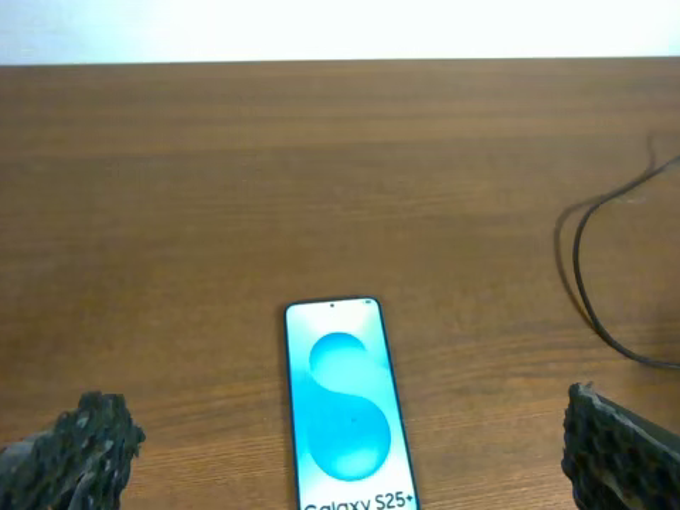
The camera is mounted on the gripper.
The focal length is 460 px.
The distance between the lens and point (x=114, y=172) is 435 mm.
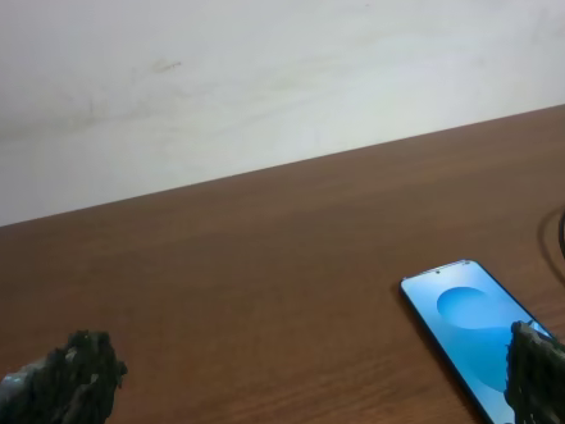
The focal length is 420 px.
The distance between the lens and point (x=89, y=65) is 536 mm.
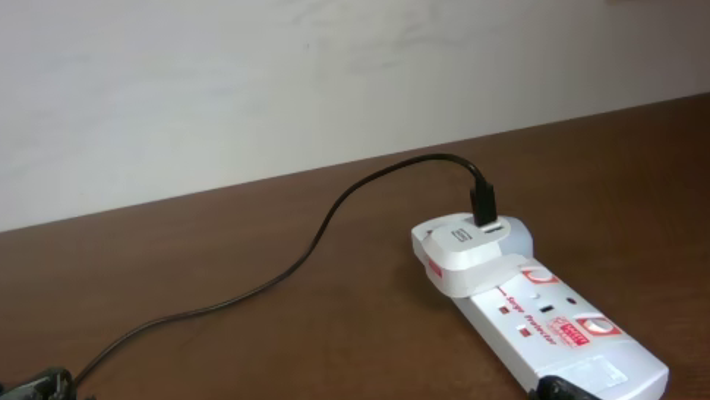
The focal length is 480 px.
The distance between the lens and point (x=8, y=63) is 536 mm.
